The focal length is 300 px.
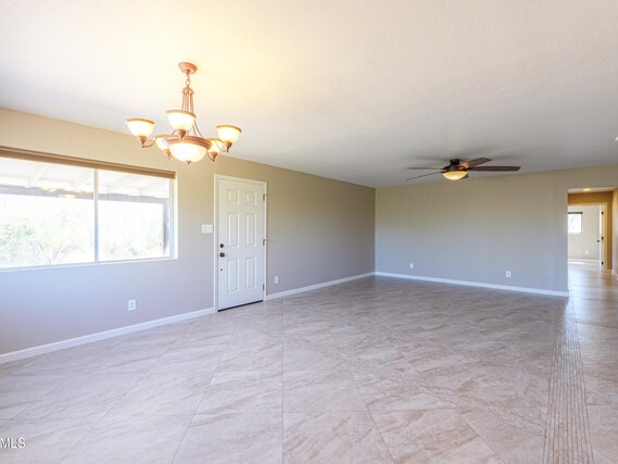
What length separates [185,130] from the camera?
6.63ft

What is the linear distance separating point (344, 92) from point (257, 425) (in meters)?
2.67

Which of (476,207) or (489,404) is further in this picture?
(476,207)

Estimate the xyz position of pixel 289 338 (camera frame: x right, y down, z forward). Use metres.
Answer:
(-0.24, 1.28, 3.65)

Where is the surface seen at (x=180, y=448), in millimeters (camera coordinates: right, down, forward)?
(-780, 1308, 1811)

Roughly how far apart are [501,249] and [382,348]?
4.75m

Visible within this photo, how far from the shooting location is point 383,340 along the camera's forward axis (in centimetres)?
361

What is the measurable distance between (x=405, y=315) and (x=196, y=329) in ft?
9.86

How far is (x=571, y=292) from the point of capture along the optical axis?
6245 millimetres

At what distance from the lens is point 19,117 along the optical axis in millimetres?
2912

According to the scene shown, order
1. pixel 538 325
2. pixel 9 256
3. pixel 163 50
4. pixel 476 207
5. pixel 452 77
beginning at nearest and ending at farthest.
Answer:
1. pixel 163 50
2. pixel 452 77
3. pixel 9 256
4. pixel 538 325
5. pixel 476 207

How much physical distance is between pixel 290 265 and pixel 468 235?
4.19 metres

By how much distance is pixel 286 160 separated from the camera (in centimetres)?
517

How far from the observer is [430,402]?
2.35m

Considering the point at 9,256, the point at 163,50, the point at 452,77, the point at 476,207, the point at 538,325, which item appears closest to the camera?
the point at 163,50

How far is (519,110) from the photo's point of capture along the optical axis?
3056 mm

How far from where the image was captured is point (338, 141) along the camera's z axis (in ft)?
13.6

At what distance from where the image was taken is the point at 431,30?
1869mm

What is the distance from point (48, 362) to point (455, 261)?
745 cm

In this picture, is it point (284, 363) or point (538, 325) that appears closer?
point (284, 363)

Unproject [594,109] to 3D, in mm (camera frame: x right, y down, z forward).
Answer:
(2714, -1171, 3039)

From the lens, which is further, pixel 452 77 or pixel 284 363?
pixel 284 363

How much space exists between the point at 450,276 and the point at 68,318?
7.26 meters
